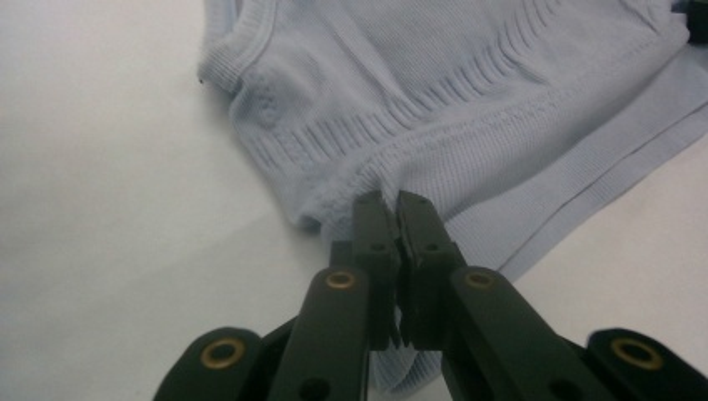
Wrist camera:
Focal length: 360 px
the spot at pixel 62,146 camera depth (centimeters)	12.8
the spot at pixel 157,239 z-depth (centimeters)	11.9
camera depth of the spot at pixel 151,226 (centimeters)	12.0
lens-to-spot at pixel 598,137 distance (centimeters)	16.6
